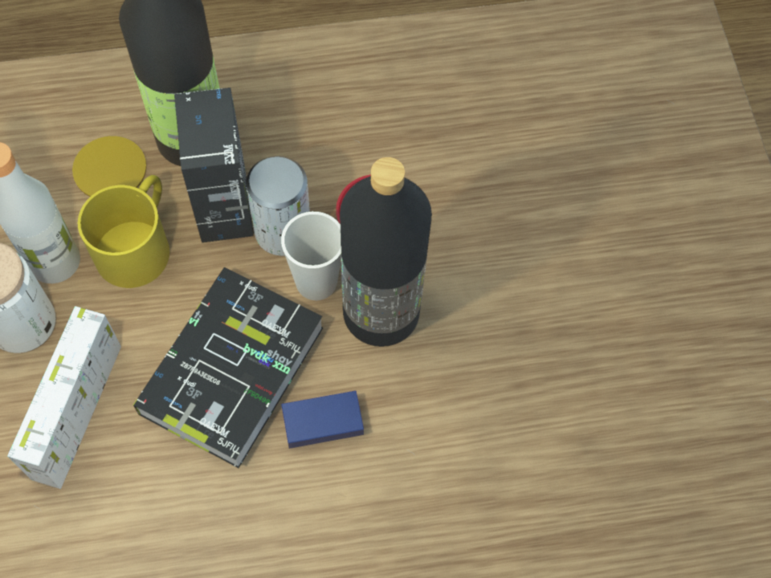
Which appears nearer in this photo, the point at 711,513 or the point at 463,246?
the point at 711,513

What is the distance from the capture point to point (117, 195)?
1.255 meters

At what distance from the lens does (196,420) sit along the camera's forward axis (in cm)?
118.3

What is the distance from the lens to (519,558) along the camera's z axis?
1164 mm

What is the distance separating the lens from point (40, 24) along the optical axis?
257.7 centimetres

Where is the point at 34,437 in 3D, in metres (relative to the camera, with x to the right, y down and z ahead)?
(-0.349, 0.147, 1.113)

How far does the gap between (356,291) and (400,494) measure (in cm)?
22.4

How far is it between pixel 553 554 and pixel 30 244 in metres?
0.642

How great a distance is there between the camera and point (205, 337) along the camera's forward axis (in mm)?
1223

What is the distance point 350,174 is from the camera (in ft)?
4.435

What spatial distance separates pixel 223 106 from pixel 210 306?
0.220 metres

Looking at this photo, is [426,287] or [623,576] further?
[426,287]

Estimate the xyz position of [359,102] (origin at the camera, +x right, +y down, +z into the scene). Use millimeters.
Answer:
(-33, -233, 1395)

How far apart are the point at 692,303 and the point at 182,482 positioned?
1.996 ft

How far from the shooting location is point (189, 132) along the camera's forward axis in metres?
1.174

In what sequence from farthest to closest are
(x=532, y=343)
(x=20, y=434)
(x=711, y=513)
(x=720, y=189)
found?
(x=720, y=189)
(x=532, y=343)
(x=711, y=513)
(x=20, y=434)

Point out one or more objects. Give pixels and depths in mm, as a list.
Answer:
- bottle (384, 254): 1048 mm
- cup (313, 249): 1268 mm

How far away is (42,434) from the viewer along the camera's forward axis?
1.114 meters
